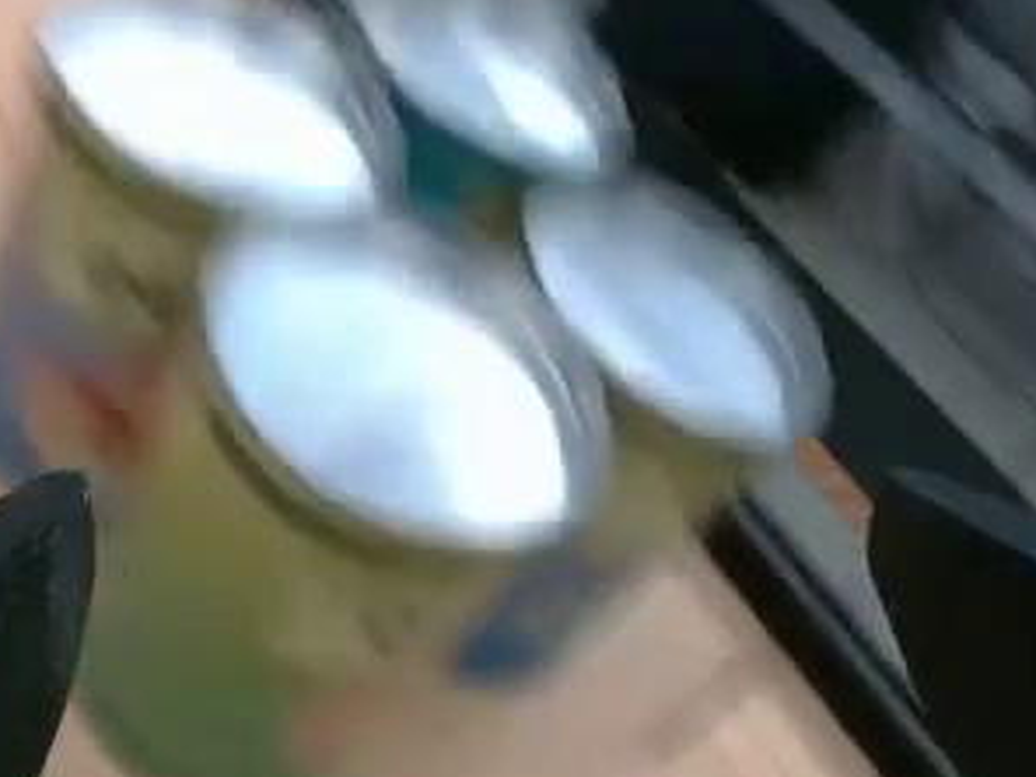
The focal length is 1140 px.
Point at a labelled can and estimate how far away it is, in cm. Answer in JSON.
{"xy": [383, 449], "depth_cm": 16.5}
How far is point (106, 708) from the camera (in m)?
0.218
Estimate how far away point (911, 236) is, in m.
2.780
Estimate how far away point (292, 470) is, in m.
0.156
